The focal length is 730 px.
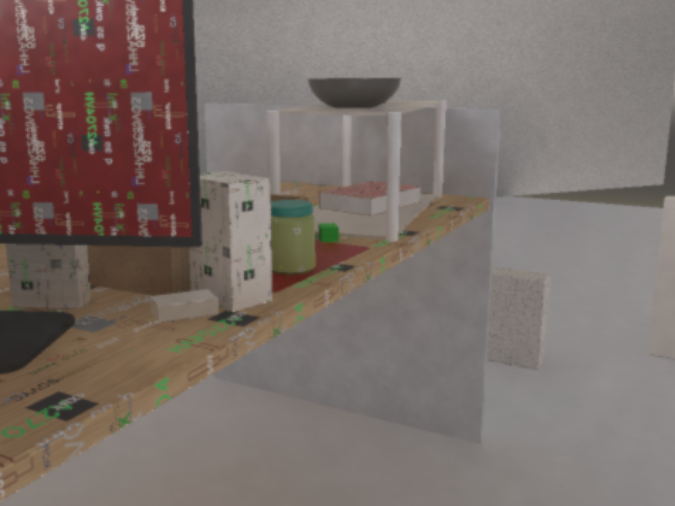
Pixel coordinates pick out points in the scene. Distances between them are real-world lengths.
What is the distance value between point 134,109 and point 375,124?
114.4 centimetres

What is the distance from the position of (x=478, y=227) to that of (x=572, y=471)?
616 mm

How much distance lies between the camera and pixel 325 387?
2.05 metres

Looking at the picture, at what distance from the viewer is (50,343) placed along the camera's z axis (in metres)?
0.79

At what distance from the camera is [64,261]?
89.7 cm

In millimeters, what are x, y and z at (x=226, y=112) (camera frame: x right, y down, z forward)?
(-310, -392, 2004)

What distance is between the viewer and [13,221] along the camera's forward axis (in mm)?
755

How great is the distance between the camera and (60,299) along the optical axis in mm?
910

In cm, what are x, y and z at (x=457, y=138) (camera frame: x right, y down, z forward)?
(28.1, -27.1, 172.3)

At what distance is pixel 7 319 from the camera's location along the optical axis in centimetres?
84.3

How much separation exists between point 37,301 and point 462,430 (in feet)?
4.14

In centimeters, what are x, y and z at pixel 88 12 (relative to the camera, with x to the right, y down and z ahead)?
(-24.5, -23.7, 69.8)

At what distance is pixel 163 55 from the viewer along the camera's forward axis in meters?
0.70

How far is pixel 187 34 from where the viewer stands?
0.70 meters

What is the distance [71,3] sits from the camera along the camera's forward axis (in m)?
0.70
